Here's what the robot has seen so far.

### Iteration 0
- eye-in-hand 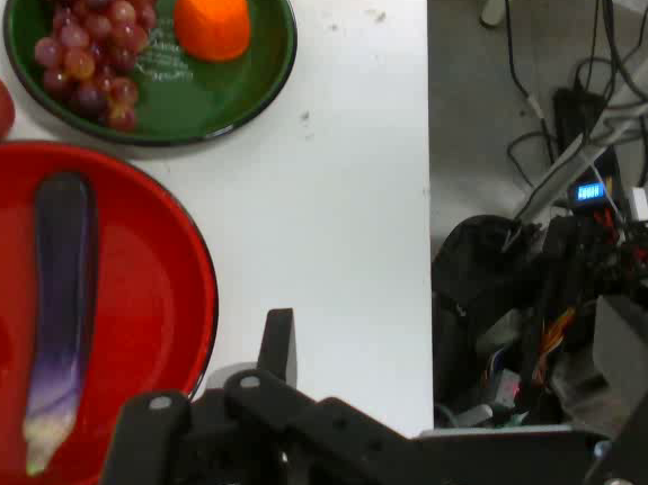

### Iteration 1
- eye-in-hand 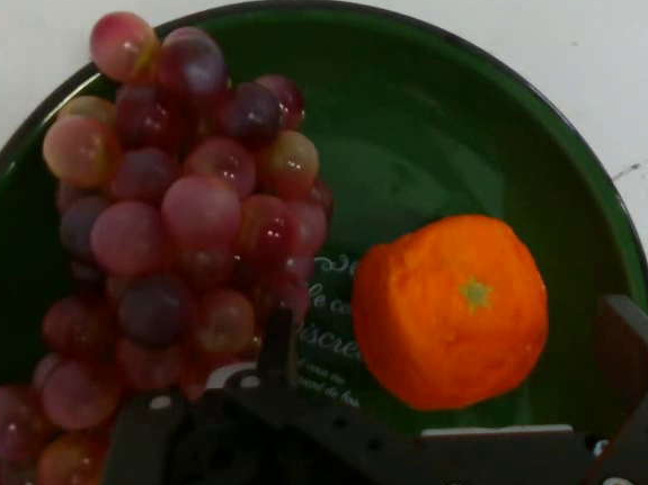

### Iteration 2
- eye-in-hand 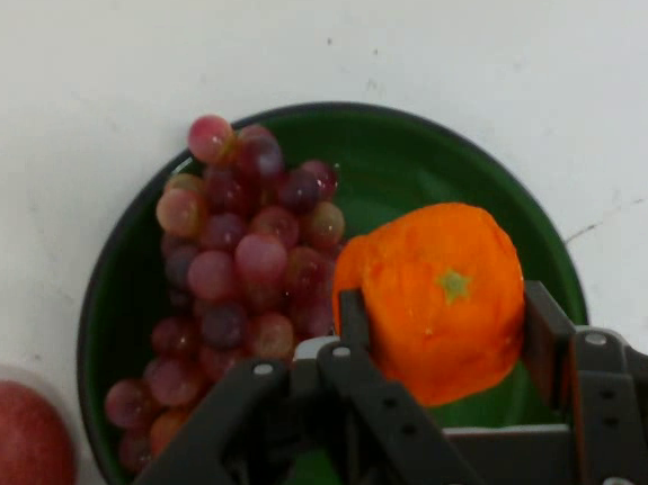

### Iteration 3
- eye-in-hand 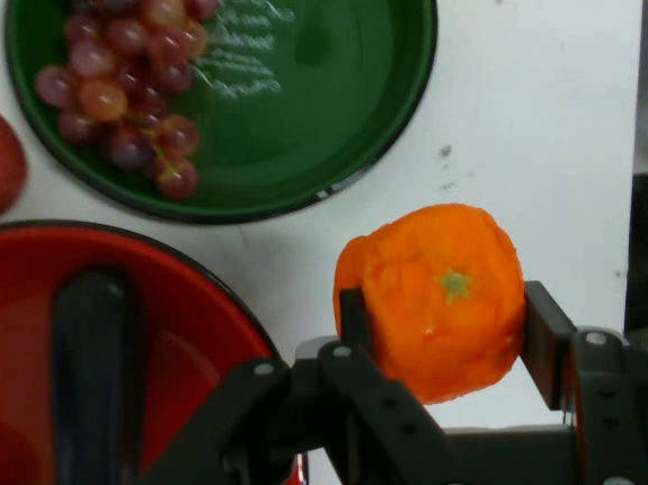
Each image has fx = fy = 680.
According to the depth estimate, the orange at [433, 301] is eighteen centimetres from the camera.
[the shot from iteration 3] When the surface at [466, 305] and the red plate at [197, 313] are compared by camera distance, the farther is the red plate at [197, 313].
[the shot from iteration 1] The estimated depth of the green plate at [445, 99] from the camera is twenty-five centimetres.
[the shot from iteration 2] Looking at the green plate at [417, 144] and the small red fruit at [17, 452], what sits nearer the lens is the small red fruit.
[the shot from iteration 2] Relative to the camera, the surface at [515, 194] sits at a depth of thirty-two centimetres.
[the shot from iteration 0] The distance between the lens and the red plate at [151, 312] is forty-eight centimetres.
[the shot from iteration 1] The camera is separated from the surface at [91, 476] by nineteen centimetres.
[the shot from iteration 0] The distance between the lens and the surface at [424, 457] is ten centimetres.
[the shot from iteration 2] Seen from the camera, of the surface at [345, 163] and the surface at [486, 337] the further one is the surface at [345, 163].
